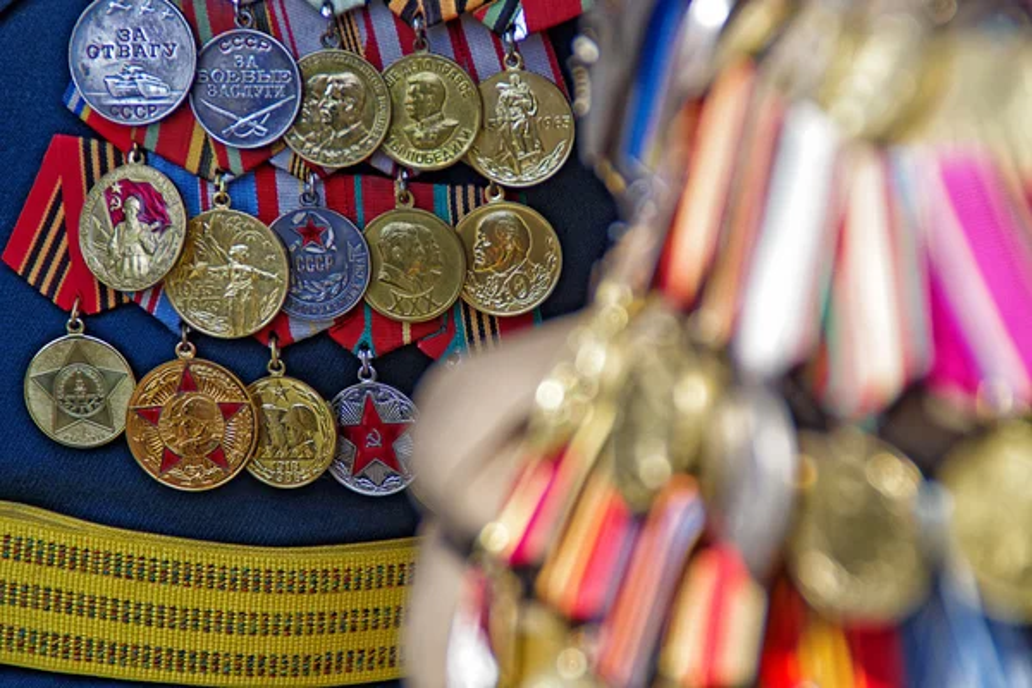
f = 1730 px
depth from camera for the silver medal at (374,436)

53.4 cm

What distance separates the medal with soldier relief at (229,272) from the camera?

52.1 cm

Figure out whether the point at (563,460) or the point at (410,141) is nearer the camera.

The point at (563,460)

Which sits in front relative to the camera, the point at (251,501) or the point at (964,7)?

The point at (964,7)

